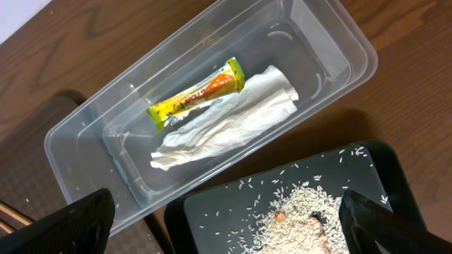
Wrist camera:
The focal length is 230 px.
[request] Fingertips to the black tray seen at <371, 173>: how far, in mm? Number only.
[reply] 247
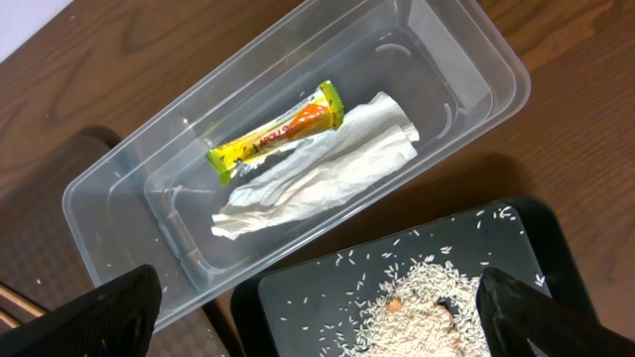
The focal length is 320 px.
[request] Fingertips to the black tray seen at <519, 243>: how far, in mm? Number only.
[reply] 246
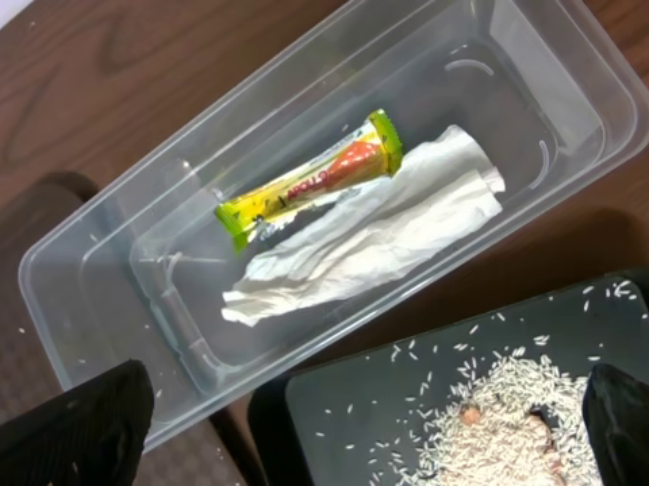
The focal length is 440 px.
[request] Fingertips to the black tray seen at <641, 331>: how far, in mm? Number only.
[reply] 246
